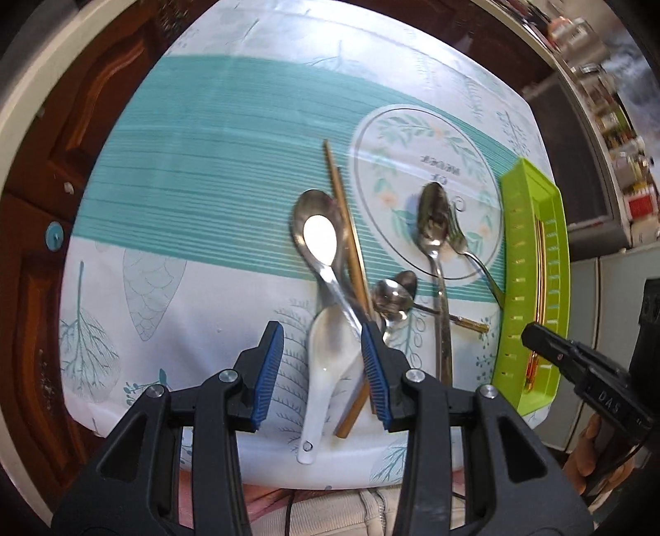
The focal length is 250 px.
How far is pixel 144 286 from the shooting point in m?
0.158

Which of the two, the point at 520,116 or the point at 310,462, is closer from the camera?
the point at 310,462

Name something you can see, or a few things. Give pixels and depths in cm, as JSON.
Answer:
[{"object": "small spoon", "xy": [392, 294], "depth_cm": 19.2}, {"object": "white ceramic spoon", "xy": [330, 354], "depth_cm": 18.0}, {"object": "tablecloth", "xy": [206, 173], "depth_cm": 18.1}, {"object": "fork", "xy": [461, 243], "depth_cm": 22.5}, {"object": "steel spoon", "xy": [317, 238], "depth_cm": 18.8}, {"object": "large spoon", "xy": [433, 215], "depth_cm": 19.7}]

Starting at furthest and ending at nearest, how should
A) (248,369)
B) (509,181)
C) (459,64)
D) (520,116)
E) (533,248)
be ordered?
(520,116)
(459,64)
(509,181)
(533,248)
(248,369)

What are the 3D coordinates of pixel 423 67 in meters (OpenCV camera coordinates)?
(0.145, -0.278, 0.269)

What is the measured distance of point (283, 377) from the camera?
17.2cm

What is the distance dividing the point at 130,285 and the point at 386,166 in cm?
24.1

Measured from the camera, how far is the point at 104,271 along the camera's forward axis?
150 mm

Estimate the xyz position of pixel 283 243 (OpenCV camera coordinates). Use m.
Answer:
(-0.030, -0.012, 0.188)

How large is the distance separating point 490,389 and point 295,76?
0.291m

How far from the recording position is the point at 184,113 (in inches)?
7.21

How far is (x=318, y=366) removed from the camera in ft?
0.564

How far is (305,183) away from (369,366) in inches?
5.96

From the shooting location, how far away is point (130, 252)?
158 mm

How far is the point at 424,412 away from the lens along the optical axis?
0.191ft

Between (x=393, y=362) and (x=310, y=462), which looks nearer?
(x=393, y=362)

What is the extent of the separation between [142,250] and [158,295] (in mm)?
38

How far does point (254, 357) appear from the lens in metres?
0.090
